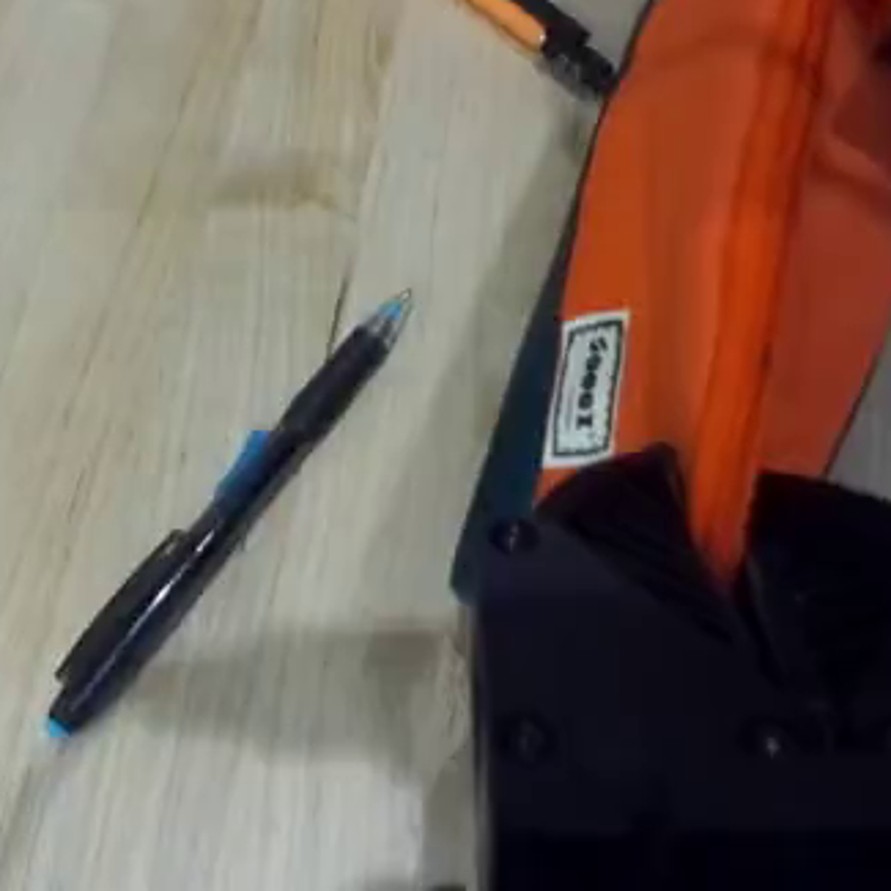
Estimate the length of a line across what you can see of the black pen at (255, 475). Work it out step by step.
Actual size: about 14.6 cm
Edge pixels: (47, 730), (406, 291)
Size in the image = sqrt((406 - 47)^2 + (730 - 291)^2) = 567 px
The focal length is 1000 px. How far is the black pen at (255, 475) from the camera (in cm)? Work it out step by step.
Distance = focal length * actual size / size in the image = 1000 * 14.6 / 567 = 25.7 cm
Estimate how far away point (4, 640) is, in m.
0.259
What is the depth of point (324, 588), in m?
0.261
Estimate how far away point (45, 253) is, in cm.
29.9
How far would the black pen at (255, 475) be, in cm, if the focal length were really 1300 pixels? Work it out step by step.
Distance = focal length * actual size / size in the image = 1300 * 14.6 / 567 = 33.5 cm
